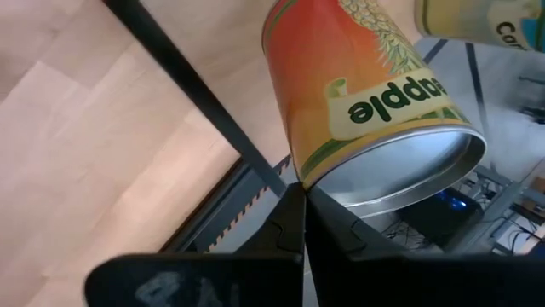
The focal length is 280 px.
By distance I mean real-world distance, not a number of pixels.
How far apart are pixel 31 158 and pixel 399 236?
269.9 cm

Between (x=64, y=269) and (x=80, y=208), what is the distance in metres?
0.097

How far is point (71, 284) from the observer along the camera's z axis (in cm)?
36.6

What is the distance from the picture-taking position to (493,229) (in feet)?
7.078

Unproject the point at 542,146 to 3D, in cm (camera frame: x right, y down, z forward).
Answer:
(290.2, -8.0, 293.4)

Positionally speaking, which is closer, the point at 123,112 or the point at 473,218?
the point at 123,112

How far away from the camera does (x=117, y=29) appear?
26.3cm

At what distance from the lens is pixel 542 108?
2564 millimetres

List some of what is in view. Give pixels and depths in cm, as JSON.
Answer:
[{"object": "orange can", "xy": [358, 94], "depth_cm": 9.8}]

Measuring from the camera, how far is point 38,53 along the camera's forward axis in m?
0.244

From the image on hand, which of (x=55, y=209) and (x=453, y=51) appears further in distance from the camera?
(x=453, y=51)

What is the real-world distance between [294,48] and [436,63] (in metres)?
2.018

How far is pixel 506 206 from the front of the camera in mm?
2077

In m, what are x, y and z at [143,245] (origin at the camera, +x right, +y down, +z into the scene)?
(-0.183, 0.130, 0.392)

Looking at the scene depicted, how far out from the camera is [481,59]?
6.532ft

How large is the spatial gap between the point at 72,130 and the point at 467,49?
228.0cm

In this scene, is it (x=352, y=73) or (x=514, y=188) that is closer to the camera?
(x=352, y=73)

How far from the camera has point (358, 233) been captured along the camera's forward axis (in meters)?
0.067
